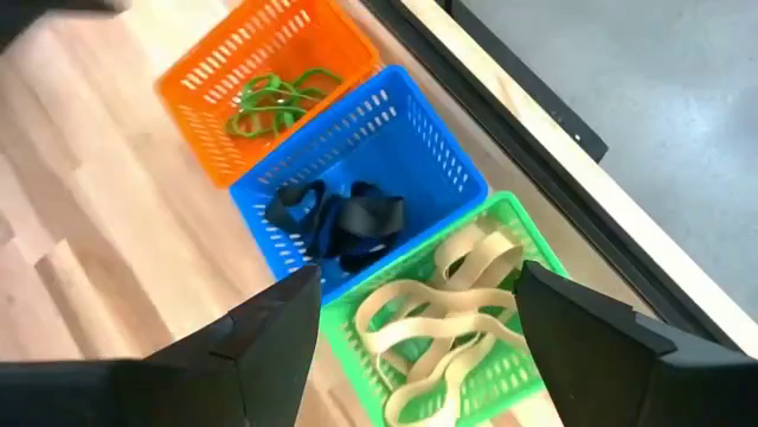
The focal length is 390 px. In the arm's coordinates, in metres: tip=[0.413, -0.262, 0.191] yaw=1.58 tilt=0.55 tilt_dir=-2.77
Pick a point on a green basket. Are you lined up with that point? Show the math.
Green basket: pixel (456, 314)
Where the gripper would land: (451, 276)
Offset right in the image ≈ 0.003 m
Offset up in the image ≈ -0.026 m
Image right, in the arm's axes = (cos(yaw), sin(yaw)) = (cos(1.58), sin(1.58)) = (-0.009, 1.000)
Image up, in the arm's axes = (-sin(yaw), cos(yaw)) = (-1.000, -0.009)
Move = offset right × image right + offset up × image up = 0.003 × (-0.009, 1.000) + (-0.026) × (-1.000, -0.009) = (0.026, 0.003) m
New position = tip + move = (0.413, -0.262) + (0.026, 0.003) = (0.439, -0.259) m
Distance to move = √(0.026² + 0.003²) = 0.026 m
Lined up (within 0.02 m)? 0.026 ≥ 0.02, so no
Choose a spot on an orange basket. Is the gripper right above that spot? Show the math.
Orange basket: pixel (267, 72)
Where the gripper would land: (451, 276)
Offset right in the image ≈ -0.159 m
Offset up in the image ≈ 0.179 m
Image right, in the arm's axes = (cos(yaw), sin(yaw)) = (cos(1.58), sin(1.58)) = (-0.009, 1.000)
Image up, in the arm's axes = (-sin(yaw), cos(yaw)) = (-1.000, -0.009)
Move = offset right × image right + offset up × image up = -0.159 × (-0.009, 1.000) + 0.179 × (-1.000, -0.009) = (-0.178, -0.161) m
New position = tip + move = (0.413, -0.262) + (-0.178, -0.161) = (0.235, -0.423) m
Distance to move = √((-0.178)² + (-0.161)²) = 0.240 m
Lined up (within 0.02 m)? 0.240 ≥ 0.02, so no
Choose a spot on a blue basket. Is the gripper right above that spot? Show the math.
Blue basket: pixel (360, 189)
Where the gripper would land: (451, 276)
Offset right in the image ≈ -0.069 m
Offset up in the image ≈ 0.068 m
Image right, in the arm's axes = (cos(yaw), sin(yaw)) = (cos(1.58), sin(1.58)) = (-0.009, 1.000)
Image up, in the arm's axes = (-sin(yaw), cos(yaw)) = (-1.000, -0.009)
Move = offset right × image right + offset up × image up = -0.069 × (-0.009, 1.000) + 0.068 × (-1.000, -0.009) = (-0.067, -0.070) m
New position = tip + move = (0.413, -0.262) + (-0.067, -0.070) = (0.346, -0.332) m
Distance to move = √((-0.067)² + (-0.070)²) = 0.097 m
Lined up (within 0.02 m)? 0.097 ≥ 0.02, so no
